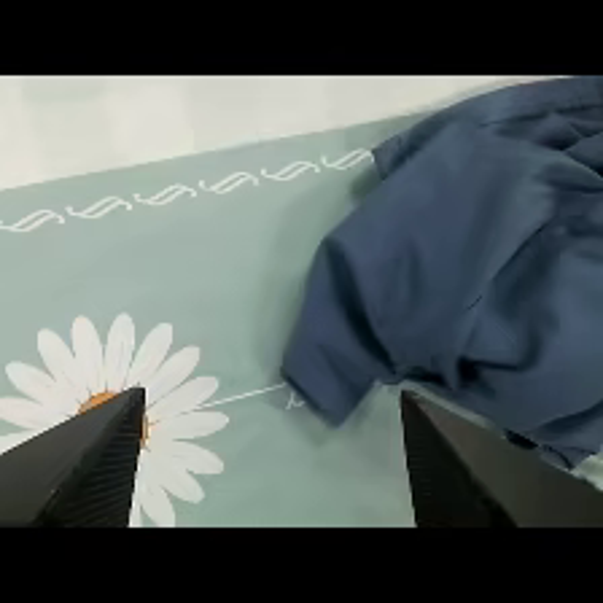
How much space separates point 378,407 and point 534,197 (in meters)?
0.140

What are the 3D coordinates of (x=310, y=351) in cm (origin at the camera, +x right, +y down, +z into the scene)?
(1.6, 2.2, 35.4)

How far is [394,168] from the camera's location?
0.362 metres

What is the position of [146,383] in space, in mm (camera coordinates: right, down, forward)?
(-71, 38, 342)

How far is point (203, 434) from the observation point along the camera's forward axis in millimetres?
348

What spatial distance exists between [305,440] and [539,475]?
27.9 centimetres

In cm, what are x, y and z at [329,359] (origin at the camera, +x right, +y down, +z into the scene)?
(2.7, 2.6, 35.5)

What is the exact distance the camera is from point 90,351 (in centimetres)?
33.6

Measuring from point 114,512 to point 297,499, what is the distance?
0.265 m

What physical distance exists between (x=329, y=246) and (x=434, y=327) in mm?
69

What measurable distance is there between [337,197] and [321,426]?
0.129m

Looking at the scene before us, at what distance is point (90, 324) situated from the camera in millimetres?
336

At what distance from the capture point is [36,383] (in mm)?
331

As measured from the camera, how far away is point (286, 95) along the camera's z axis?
35.7 centimetres

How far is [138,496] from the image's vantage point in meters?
0.340

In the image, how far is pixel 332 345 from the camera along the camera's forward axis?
35.3 cm

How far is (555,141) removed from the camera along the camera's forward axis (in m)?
0.375

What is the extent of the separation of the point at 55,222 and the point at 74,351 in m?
0.067
